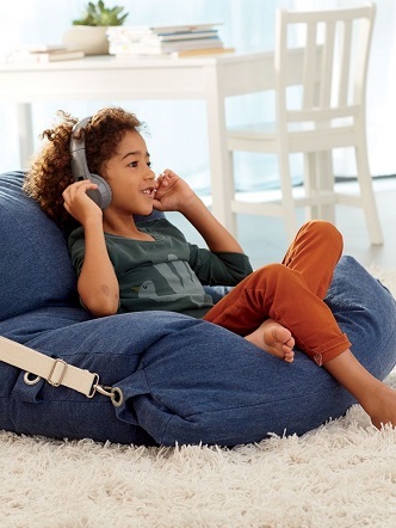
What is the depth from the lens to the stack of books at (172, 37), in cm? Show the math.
Edges: (108, 42), (221, 38)
Physical size across the view ≈ 37.4 cm
Size in pixels = √((221 - 108)² + (42 - 38)²) = 113 px
Focal length ≈ 1760 px
Depth = focal length × physical size / size in pixels = 1760 × 37.4 / 113 = 582.5 cm
